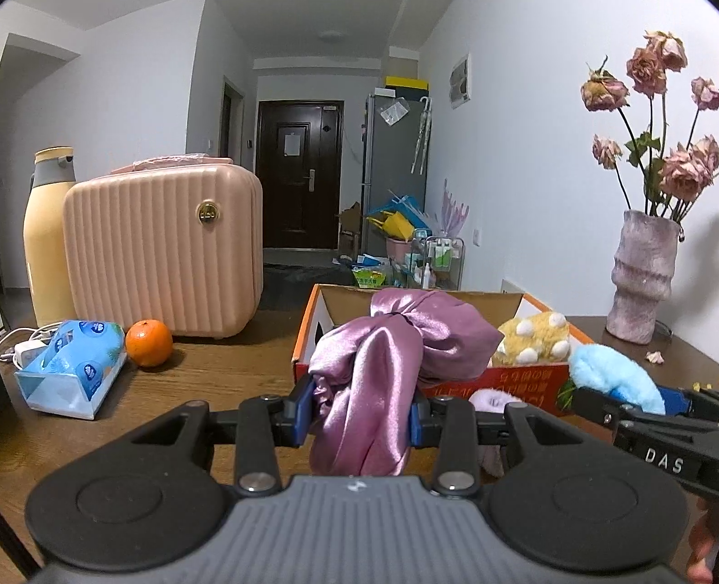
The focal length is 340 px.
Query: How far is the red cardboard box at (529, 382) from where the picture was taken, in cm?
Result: around 28.4 cm
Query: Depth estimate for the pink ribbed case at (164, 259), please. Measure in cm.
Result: around 38.7 cm
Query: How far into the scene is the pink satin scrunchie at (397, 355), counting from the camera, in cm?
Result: around 12.3 cm
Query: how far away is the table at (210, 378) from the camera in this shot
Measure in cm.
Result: around 35.7 cm
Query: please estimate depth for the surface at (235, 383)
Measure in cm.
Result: around 35.5 cm
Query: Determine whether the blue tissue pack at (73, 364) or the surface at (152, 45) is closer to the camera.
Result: the blue tissue pack at (73, 364)
